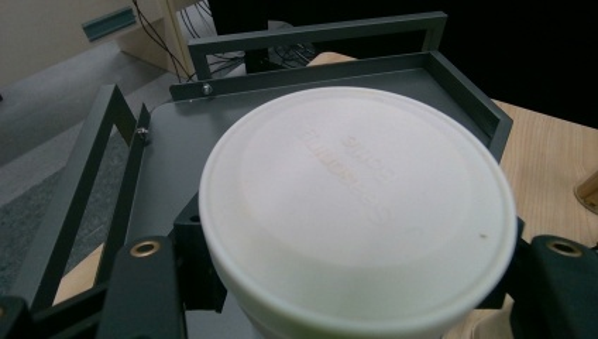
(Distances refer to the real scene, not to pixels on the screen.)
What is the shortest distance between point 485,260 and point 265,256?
0.05 meters

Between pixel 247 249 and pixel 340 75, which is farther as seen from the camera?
pixel 340 75

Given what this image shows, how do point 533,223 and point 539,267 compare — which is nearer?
point 539,267

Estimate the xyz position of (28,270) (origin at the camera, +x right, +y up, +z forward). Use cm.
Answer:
(-11.9, -4.4, 13.3)

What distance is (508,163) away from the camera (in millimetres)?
390

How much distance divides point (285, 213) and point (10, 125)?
2.00 m

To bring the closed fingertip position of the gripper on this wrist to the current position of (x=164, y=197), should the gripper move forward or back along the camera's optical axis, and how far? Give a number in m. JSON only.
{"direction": "forward", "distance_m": 0.117}

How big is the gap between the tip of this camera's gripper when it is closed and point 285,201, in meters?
0.04

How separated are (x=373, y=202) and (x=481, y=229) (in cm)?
2.4

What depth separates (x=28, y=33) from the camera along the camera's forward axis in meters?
1.03

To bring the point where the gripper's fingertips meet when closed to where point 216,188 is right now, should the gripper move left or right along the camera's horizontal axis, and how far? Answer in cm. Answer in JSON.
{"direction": "left", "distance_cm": 3.0}

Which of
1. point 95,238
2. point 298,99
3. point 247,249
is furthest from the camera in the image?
point 95,238

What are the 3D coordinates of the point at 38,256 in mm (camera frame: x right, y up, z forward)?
(-118, -39, 138)

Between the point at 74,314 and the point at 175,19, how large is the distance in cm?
166.6

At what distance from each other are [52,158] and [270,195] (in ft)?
5.42

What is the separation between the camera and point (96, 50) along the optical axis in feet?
6.80

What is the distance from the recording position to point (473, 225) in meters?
0.07

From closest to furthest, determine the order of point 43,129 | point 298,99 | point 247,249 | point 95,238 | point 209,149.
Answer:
point 247,249 → point 298,99 → point 209,149 → point 95,238 → point 43,129

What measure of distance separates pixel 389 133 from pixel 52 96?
2114 millimetres

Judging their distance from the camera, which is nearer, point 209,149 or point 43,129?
point 209,149

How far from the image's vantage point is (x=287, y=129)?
0.295ft

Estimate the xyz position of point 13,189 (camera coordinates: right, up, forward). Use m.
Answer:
(-1.137, -0.079, 1.208)

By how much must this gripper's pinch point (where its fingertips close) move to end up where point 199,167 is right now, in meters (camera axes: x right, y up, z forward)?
(-0.091, 0.010, 0.137)

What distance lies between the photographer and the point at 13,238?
3.495ft

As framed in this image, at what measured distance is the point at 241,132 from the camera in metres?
0.09

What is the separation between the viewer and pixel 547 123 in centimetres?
45.0

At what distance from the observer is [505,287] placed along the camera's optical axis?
78mm
